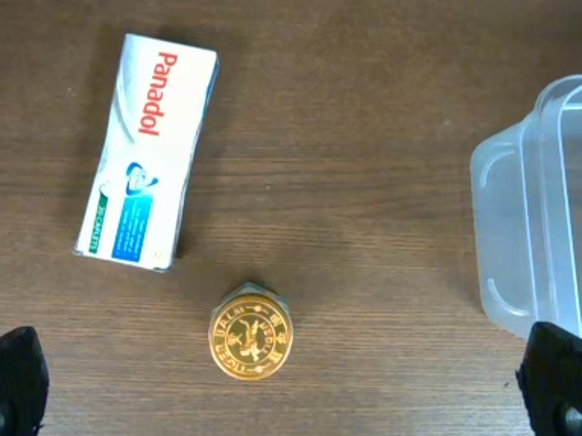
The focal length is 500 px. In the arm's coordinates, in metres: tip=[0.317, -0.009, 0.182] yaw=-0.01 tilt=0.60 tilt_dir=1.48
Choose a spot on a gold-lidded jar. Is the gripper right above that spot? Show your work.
Gold-lidded jar: at (251, 336)
Spot straight below the gripper: (268, 283)
Offset right in the image ~ -0.009 m
Offset up in the image ~ -0.021 m
Image right, in the arm's axes = (cos(yaw), sin(yaw)) = (cos(-0.01), sin(-0.01)) = (1.000, -0.010)
Image up, in the arm's axes = (-sin(yaw), cos(yaw)) = (0.010, 1.000)
Move = offset right * image right + offset up * image up = -0.009 * (1.000, -0.010) + (-0.021) * (0.010, 1.000) = (-0.009, -0.021) m
Target = tip + move = (0.317, -0.009) + (-0.009, -0.021) = (0.308, -0.030) m
Distance to move = sqrt((-0.009)**2 + (-0.021)**2) = 0.023 m
Lined up (within 0.02 m)? 0.023 >= 0.02, so no
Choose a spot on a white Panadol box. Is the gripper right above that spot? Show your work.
White Panadol box: at (146, 151)
Spot straight below the gripper: (268, 283)
Offset right in the image ~ -0.066 m
Offset up in the image ~ 0.069 m
Image right, in the arm's axes = (cos(yaw), sin(yaw)) = (cos(-0.01), sin(-0.01)) = (1.000, -0.010)
Image up, in the arm's axes = (-sin(yaw), cos(yaw)) = (0.010, 1.000)
Move = offset right * image right + offset up * image up = -0.066 * (1.000, -0.010) + 0.069 * (0.010, 1.000) = (-0.065, 0.070) m
Target = tip + move = (0.317, -0.009) + (-0.065, 0.070) = (0.252, 0.061) m
Distance to move = sqrt((-0.065)**2 + 0.070**2) = 0.096 m
Lined up (within 0.02 m)? 0.096 >= 0.02, so no
